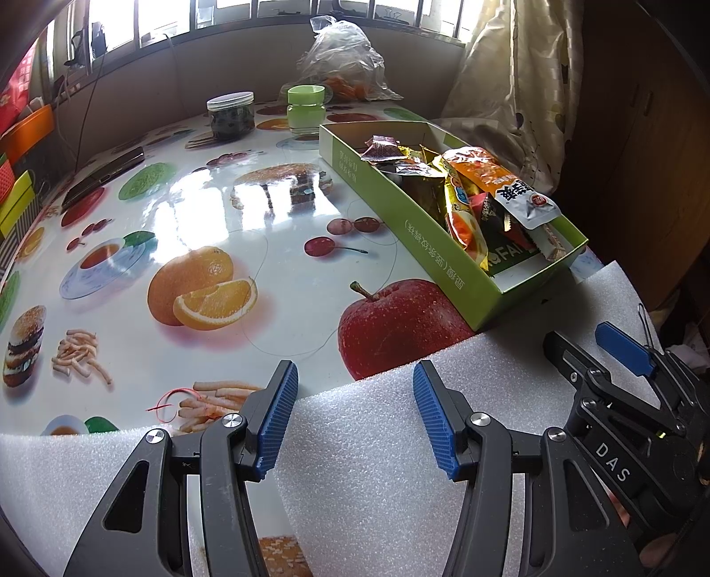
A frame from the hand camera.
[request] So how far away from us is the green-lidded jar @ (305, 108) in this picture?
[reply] 29.6 cm
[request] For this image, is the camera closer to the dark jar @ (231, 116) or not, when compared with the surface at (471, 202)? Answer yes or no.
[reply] no
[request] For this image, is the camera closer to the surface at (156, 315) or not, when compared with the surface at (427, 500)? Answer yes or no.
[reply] no
